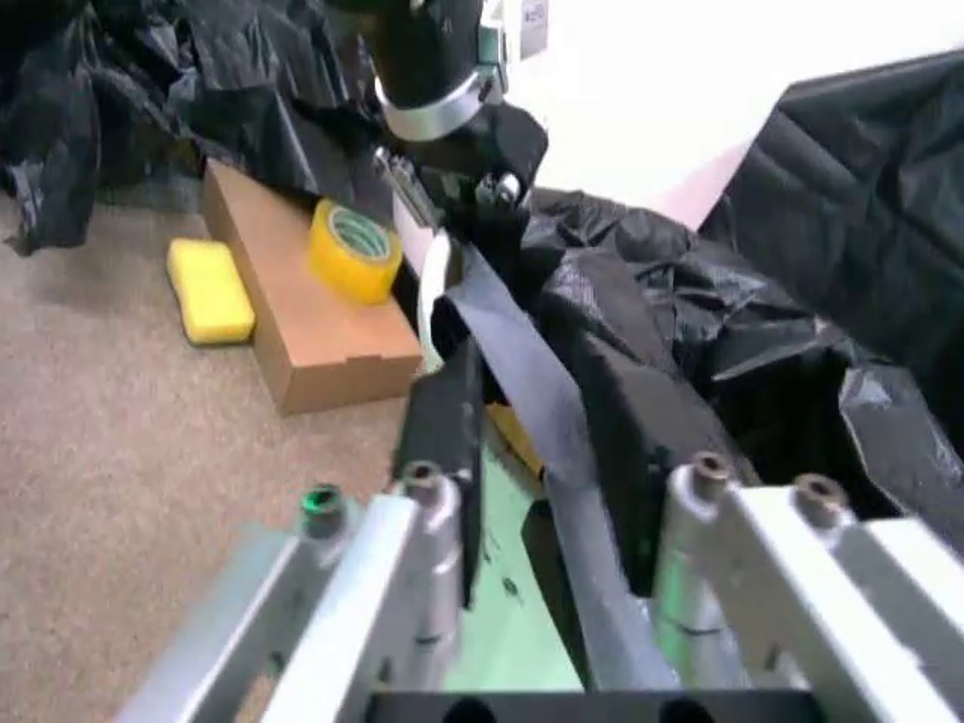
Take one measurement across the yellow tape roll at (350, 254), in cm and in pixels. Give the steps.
Physical size ≈ 9.9 cm
Edges: (334, 288), (368, 219)
Size in pixels = √((368 − 334)² + (288 − 219)²) = 77 px
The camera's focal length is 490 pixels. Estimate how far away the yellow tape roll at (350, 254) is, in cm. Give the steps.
Depth = focal length × physical size ÷ size in pixels = 490 × 9.9 ÷ 77 = 63.0 cm
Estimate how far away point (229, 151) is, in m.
0.66
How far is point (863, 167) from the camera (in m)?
0.38
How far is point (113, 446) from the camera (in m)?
0.44
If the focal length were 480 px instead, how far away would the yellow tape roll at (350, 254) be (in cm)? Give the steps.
Depth = focal length × physical size ÷ size in pixels = 480 × 9.9 ÷ 77 = 61.7 cm
